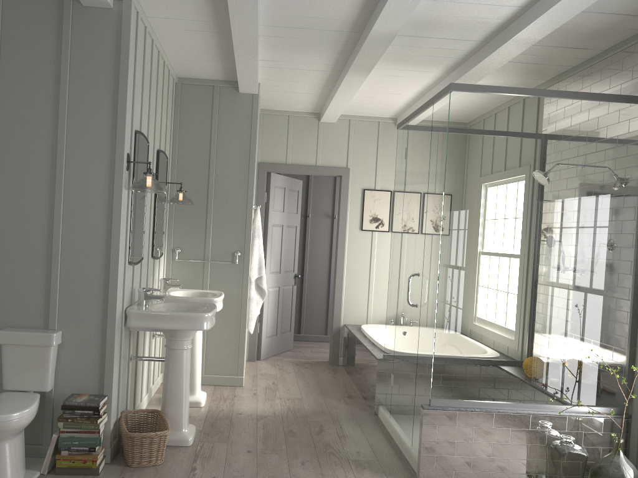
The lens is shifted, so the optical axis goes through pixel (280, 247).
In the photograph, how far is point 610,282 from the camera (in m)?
3.29

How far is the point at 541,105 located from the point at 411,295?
143 cm

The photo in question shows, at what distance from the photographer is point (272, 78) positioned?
4.81 meters

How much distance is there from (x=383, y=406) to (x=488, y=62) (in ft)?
8.80

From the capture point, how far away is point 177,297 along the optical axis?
423 centimetres

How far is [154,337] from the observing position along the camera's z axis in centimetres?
463

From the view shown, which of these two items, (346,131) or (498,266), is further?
(346,131)

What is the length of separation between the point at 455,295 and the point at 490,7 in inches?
65.6

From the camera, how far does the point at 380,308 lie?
20.2ft

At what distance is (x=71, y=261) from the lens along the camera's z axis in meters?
3.24

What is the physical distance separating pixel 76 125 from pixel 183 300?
1.58 m

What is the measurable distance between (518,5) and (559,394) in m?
2.27

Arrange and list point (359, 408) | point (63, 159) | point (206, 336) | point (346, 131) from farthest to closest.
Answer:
point (346, 131) → point (206, 336) → point (359, 408) → point (63, 159)

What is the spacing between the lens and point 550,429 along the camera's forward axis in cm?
325

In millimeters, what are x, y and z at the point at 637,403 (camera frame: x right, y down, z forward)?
(2080, 908, 3213)

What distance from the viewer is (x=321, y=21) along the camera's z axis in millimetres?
3485

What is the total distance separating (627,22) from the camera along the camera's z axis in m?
3.23

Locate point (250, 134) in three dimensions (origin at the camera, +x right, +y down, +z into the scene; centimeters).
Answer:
(-27, -104, 502)

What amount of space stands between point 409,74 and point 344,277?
2417mm

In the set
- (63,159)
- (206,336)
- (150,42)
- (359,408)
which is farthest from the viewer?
(206,336)

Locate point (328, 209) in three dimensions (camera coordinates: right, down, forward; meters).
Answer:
(0.65, -0.51, 7.41)

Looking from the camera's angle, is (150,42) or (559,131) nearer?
(559,131)

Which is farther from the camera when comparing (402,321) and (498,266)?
(402,321)
